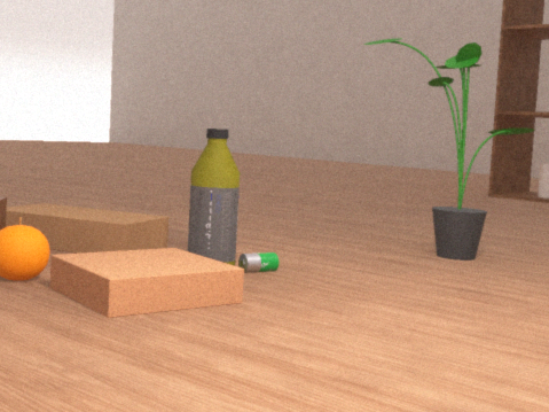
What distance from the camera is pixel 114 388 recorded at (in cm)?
58.5

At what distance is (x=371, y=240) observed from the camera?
146.9cm

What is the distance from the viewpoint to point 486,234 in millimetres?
1658

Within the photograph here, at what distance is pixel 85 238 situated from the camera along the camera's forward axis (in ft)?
3.74

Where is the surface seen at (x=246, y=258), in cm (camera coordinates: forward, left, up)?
(106.3, 3.8, -7.1)

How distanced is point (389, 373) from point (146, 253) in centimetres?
38.7

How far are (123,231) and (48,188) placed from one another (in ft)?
3.54

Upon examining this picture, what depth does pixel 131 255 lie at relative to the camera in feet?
3.04

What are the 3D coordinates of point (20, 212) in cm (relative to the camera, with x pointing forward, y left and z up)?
(117.9, 38.6, -1.1)

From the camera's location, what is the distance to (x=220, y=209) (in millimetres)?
1047

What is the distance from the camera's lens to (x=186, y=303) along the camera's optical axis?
0.84 m

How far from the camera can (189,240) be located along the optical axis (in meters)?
1.07

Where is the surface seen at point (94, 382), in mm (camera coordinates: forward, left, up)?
(595, 136, -134)

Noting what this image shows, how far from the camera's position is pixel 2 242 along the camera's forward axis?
0.91 meters
